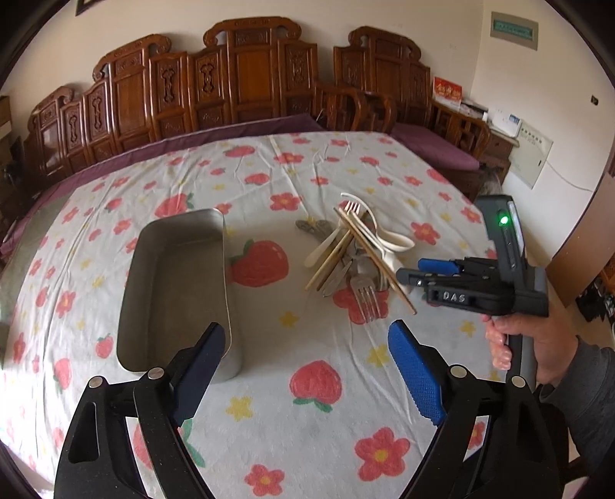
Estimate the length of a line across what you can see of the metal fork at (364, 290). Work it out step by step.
Actual size ≈ 5.6 cm
Endpoints: (358, 275), (375, 319)
Apparent size = √((375 - 358)² + (319 - 275)²) = 47 px
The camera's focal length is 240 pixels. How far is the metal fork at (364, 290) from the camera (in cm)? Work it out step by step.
Distance = focal length × actual size / apparent size = 240 × 5.6 / 47 = 28.6 cm
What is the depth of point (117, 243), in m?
0.316
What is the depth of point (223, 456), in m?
0.150
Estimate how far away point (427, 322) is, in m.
0.253
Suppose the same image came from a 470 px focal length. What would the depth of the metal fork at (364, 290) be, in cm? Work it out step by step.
Distance = focal length × actual size / apparent size = 470 × 5.6 / 47 = 56.0 cm
